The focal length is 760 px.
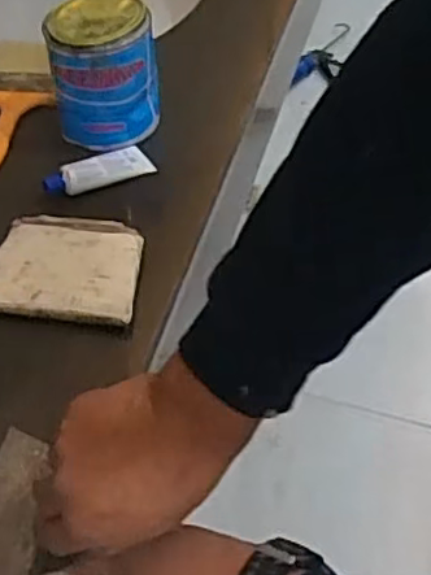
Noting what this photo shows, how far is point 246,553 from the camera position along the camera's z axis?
472 millimetres

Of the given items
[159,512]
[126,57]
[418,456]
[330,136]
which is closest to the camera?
[330,136]

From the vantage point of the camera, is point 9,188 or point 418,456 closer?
point 9,188

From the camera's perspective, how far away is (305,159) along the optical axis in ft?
1.176

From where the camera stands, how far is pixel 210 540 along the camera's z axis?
1.568 ft

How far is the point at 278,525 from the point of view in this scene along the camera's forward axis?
140.7cm

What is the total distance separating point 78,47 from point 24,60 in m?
0.199

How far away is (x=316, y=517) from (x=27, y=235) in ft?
3.023

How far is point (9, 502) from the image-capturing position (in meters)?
0.542

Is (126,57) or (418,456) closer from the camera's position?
(126,57)

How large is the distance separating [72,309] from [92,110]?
0.219 m

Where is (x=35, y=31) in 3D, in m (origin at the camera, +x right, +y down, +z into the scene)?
(-0.290, -0.410, 1.157)

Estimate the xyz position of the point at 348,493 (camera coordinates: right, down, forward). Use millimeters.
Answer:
(222, 342, 1447)

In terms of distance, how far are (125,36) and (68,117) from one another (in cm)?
11.2

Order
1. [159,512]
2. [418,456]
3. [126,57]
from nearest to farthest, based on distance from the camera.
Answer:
[159,512], [126,57], [418,456]

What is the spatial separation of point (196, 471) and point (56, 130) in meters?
0.469

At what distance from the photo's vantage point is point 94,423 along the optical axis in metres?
0.447

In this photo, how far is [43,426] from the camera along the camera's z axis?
1.892 feet

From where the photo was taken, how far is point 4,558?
520 mm

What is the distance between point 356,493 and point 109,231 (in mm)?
927

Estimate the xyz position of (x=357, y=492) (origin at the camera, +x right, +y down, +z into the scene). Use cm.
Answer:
(23.8, 34.0, 144.8)

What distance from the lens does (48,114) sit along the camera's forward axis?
2.623 ft
